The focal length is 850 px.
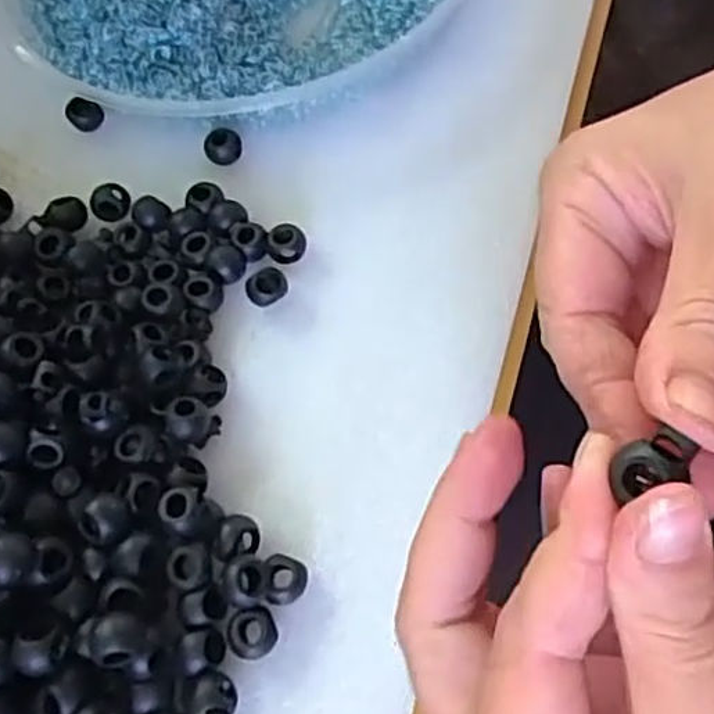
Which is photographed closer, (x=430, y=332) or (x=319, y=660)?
(x=319, y=660)

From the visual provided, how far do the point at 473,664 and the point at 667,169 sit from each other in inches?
4.81

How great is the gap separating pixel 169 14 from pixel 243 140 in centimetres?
6.9

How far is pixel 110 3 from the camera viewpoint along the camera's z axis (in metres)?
0.386

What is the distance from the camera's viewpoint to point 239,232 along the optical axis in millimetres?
344

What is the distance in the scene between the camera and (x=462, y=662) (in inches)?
7.91

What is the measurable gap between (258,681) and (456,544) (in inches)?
4.76

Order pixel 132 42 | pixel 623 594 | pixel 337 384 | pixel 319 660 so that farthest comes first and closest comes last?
pixel 132 42 → pixel 337 384 → pixel 319 660 → pixel 623 594

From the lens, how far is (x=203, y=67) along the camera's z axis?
1.205ft

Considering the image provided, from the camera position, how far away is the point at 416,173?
36.5 cm

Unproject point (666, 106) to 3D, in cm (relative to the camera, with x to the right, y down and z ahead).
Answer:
(7.8, -6.3, 20.5)

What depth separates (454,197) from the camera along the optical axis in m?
0.362

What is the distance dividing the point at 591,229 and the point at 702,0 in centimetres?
130.8

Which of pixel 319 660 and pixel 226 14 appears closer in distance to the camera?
pixel 319 660

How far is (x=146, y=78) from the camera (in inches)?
14.60

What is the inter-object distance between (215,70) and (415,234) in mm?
115

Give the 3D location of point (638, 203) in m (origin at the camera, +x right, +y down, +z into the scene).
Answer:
(0.068, -0.037, 0.199)

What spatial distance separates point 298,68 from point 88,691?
0.258 meters

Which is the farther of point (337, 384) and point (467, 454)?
point (337, 384)

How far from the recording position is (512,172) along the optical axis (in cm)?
36.7

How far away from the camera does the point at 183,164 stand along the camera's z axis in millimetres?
374

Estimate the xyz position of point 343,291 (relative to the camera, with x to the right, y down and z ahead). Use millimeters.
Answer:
(-5, -27, 342)

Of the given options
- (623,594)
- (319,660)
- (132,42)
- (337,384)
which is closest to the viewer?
(623,594)
